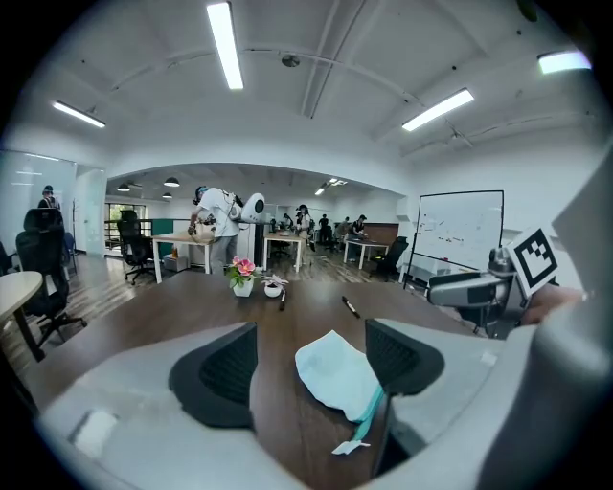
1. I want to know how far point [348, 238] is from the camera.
423 cm.
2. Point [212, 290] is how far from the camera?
50 cm.
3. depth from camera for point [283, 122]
226 cm.
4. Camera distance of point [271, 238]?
276 cm.
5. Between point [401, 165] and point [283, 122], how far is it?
284 cm.
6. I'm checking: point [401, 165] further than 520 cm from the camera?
No.
